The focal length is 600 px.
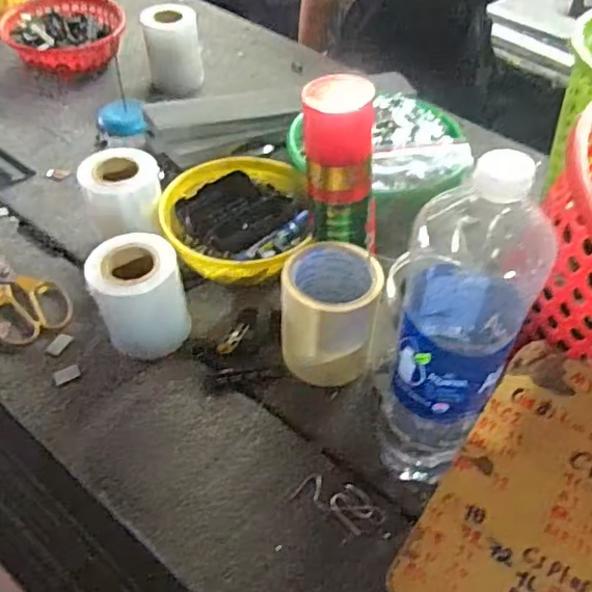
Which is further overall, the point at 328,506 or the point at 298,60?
the point at 298,60

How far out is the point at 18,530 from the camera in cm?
48.7

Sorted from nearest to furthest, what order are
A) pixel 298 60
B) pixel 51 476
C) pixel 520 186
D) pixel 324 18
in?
pixel 520 186, pixel 51 476, pixel 298 60, pixel 324 18

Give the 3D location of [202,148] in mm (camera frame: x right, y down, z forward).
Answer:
(-127, -198, 840)

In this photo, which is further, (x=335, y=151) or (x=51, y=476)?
(x=335, y=151)

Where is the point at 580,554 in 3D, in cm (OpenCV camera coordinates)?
(20.6, 18.7, 40.8)

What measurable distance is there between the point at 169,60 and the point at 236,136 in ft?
0.704

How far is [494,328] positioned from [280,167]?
1.313 feet

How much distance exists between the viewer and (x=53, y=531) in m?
0.477

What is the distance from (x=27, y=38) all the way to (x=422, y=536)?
0.958 metres

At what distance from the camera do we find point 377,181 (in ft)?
2.370

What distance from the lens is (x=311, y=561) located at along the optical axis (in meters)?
0.482

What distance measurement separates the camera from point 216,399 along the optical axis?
1.961 feet

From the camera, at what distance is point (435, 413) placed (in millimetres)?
433

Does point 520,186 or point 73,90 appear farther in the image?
point 73,90

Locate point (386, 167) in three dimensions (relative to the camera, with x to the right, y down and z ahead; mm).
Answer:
(110, -151, 727)

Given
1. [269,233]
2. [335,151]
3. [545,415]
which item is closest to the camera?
[545,415]

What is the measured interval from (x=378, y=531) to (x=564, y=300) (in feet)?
0.803

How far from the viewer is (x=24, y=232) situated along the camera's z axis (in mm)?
771

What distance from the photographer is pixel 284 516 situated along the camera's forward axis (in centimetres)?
51.0

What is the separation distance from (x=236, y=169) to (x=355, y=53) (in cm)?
63.5

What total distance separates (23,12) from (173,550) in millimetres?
920

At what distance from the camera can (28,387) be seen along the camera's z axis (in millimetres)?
599
